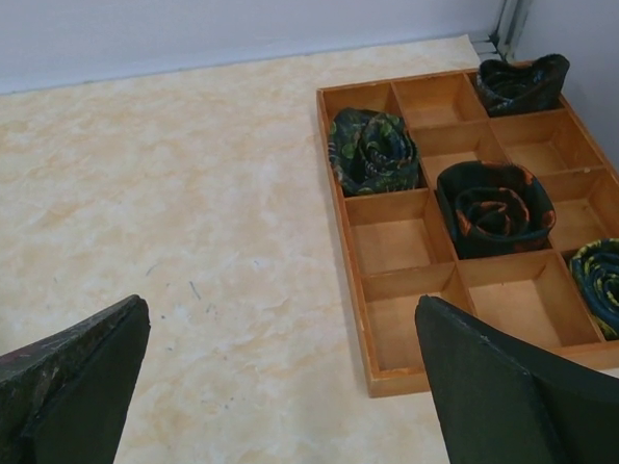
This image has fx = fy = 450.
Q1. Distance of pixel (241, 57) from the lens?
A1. It's about 66.4 centimetres away.

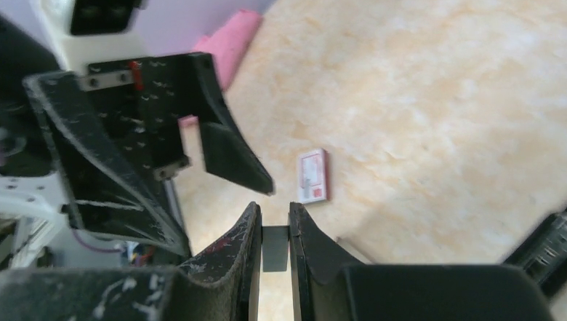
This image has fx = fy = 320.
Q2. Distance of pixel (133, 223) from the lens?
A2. It's about 19.2 centimetres away.

